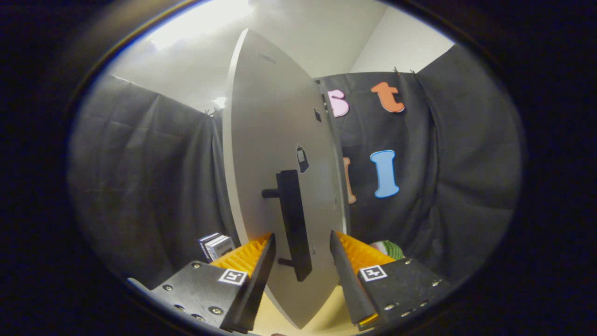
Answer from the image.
Give the depth of the spot at pixel (x=365, y=117) relative to the camera. I need it in cm. Tell me briefly.
Close to 83.0 cm.
The spot at pixel (x=394, y=73) is how far from the camera? I need it in cm. Tell me briefly.
Somewhere near 71.6 cm.
Please tell me the depth of the spot at pixel (x=357, y=184) as seen from the camera. I need it in cm. Answer in a sentence.
It's 88.2 cm away.
